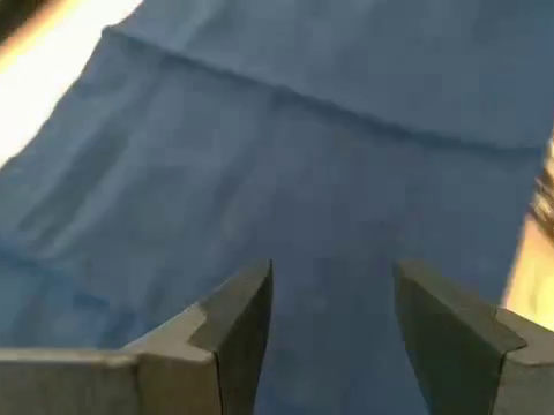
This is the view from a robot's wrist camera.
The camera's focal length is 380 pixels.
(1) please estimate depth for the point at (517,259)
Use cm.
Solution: 14.2 cm
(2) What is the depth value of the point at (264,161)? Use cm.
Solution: 17.4 cm
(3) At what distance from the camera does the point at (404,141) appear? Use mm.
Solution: 168 mm
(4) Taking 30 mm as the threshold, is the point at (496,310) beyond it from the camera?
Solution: Yep
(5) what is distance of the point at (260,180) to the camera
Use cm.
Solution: 17.0 cm
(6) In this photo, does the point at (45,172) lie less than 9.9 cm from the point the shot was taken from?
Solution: Nope
